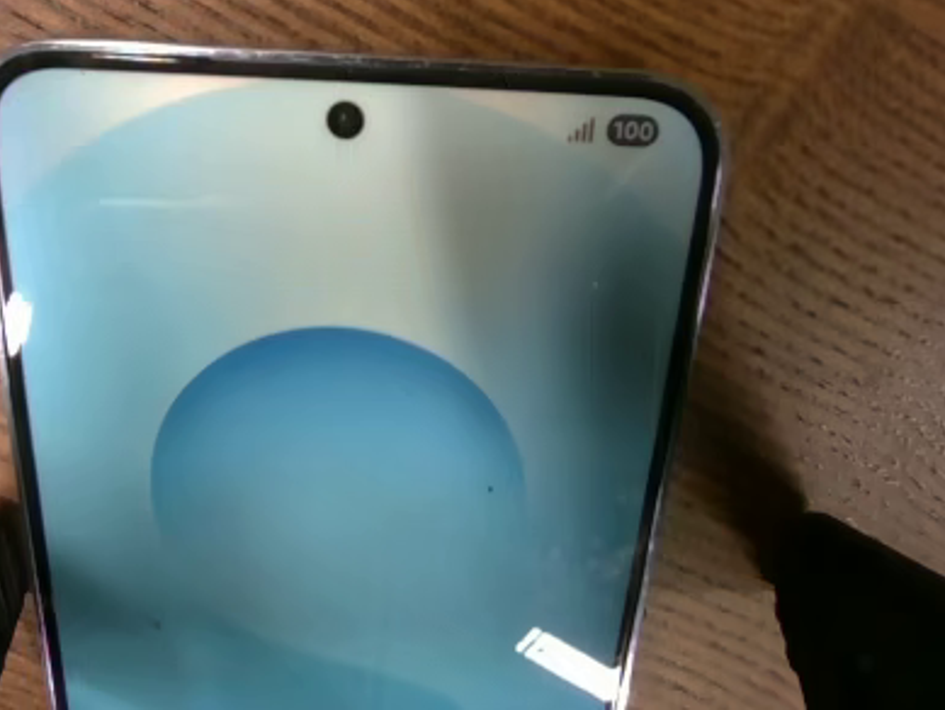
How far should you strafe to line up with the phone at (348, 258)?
Left 0.6 centimetres.

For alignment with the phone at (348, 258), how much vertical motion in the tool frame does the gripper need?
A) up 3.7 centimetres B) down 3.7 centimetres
A

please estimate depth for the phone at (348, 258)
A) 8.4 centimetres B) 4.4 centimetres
A

